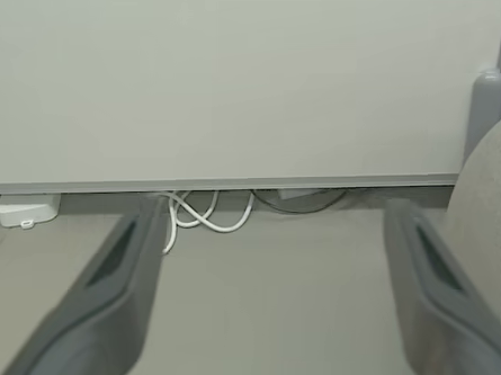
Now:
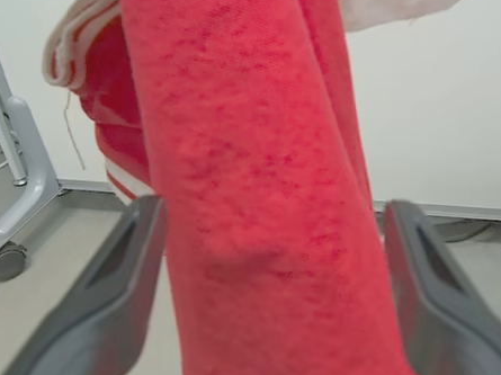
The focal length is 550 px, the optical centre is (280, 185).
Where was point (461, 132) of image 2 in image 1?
[306, 103]
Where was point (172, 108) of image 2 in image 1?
moved
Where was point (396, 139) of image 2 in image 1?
[245, 114]
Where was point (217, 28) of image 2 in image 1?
moved
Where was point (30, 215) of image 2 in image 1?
out of view
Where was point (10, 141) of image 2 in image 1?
out of view
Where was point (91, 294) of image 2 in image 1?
on the gripper
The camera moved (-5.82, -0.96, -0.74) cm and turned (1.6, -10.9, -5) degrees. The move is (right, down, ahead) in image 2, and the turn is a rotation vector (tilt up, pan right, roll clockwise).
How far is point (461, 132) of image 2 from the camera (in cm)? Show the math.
Match in image 1: (306, 103)
Lens distortion: small
Corrected for the turn = (306, 103) rotated by (-1.6, 10.9, 5) degrees = (419, 124)
Parallax in x = 419 - 461 = -42 px
Pixels from centre = 419 - 280 = 139 px
Depth = (focal length * move right - pixels from centre * move ahead) / parallax = (550 * (-5.82) - 139 * (-0.74)) / (-42) = (-3201 - (-102.86)) / (-42) = -3098.14 / (-42) = 73.8 cm
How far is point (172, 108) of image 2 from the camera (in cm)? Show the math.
Match in image 1: it moved, so can't triangulate
Depth ≈ 11.6 cm
